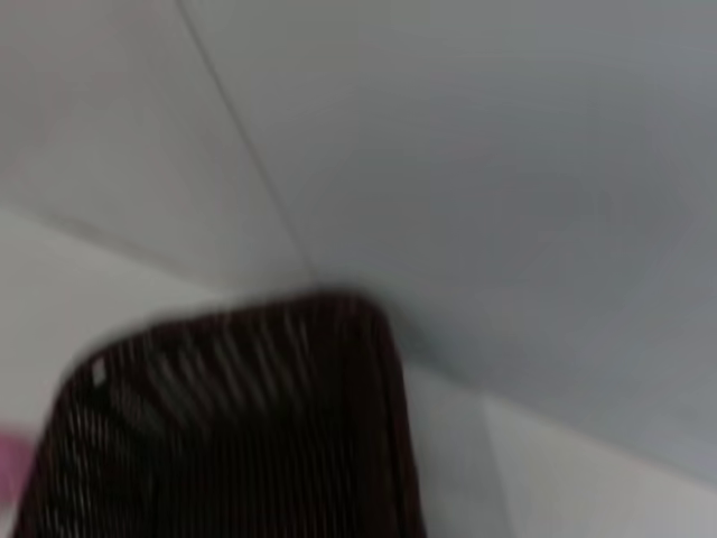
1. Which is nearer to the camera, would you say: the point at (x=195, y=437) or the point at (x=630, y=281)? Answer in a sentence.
Of the two, the point at (x=195, y=437) and the point at (x=630, y=281), the one nearest the camera is the point at (x=630, y=281).
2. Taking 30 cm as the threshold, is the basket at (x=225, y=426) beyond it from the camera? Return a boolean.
true
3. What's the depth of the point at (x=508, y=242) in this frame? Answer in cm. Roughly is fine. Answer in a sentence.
From where the picture was taken, the point at (x=508, y=242) is about 30 cm away.
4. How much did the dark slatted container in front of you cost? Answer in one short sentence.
I can't tell its price from a photo.
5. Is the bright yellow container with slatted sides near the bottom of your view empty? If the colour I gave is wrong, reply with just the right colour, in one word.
Brown.
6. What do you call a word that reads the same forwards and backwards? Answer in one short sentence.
It's called a palindrome.
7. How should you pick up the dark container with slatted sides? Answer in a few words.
Grip it by the rim.
